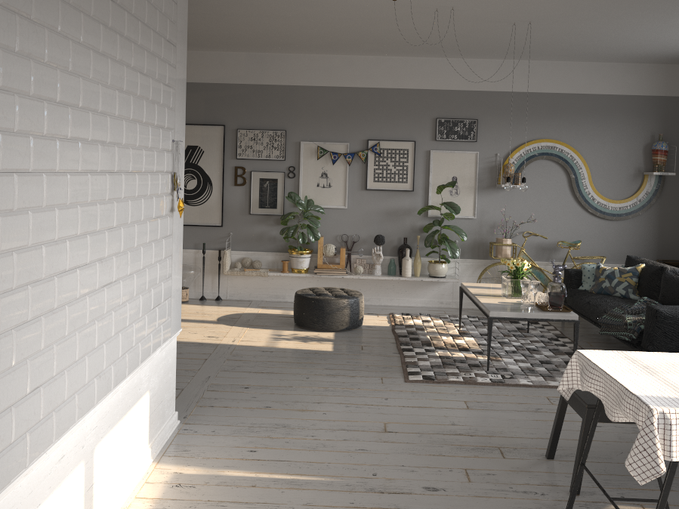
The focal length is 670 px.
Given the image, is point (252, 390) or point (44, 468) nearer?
point (44, 468)

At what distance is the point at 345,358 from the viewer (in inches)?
229

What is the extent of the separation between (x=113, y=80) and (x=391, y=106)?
216 inches

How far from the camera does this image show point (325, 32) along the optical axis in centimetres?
661

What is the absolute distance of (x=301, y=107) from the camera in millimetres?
7941

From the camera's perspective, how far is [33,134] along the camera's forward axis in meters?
2.12

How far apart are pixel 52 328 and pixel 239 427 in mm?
2079

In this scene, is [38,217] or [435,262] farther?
[435,262]

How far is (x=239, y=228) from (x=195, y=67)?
2.01 m

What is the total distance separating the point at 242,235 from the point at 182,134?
4234 mm

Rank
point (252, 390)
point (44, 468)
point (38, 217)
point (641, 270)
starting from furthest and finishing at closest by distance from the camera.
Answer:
point (641, 270) → point (252, 390) → point (44, 468) → point (38, 217)

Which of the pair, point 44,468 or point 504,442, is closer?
point 44,468

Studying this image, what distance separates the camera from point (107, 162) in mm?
2758

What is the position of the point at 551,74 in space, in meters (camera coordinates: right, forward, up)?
(2.53, 7.84, 2.14)

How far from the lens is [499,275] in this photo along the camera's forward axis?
26.7ft

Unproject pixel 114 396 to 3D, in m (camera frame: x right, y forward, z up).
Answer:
(-1.02, 3.09, -0.64)

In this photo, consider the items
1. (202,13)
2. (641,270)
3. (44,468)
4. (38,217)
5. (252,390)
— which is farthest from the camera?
(641,270)

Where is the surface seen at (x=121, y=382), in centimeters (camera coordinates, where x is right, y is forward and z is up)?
(-100, 311, -58)

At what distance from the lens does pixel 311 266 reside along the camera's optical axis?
817cm

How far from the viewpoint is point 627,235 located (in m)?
8.05

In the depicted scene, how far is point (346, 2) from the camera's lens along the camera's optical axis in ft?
17.7

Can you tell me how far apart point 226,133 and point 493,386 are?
452 cm

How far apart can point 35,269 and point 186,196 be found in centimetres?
601
